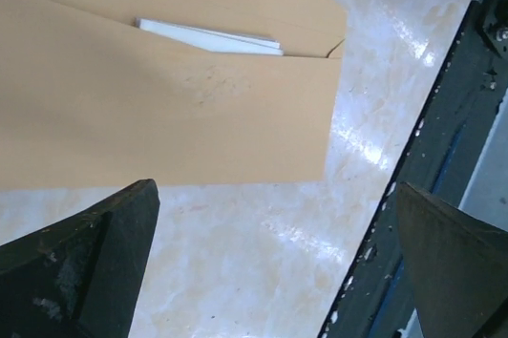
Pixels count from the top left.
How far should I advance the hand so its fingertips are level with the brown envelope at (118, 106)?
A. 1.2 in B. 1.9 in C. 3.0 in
C. 3.0 in
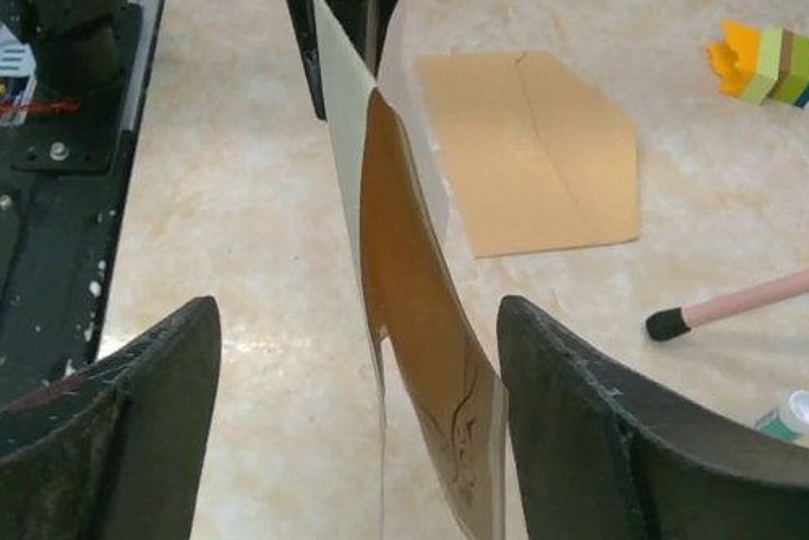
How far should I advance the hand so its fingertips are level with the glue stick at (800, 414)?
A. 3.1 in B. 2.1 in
A. 3.1 in
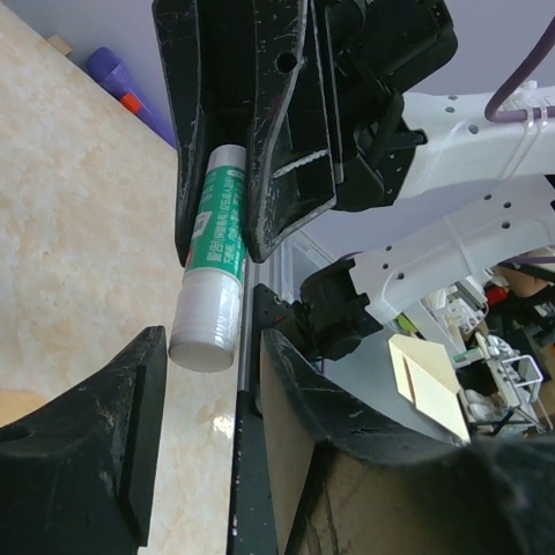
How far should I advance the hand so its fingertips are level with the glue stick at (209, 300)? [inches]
0.3 in
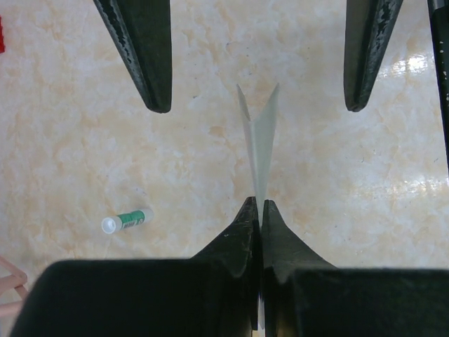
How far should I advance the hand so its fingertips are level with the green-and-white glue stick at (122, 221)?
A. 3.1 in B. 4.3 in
B. 4.3 in
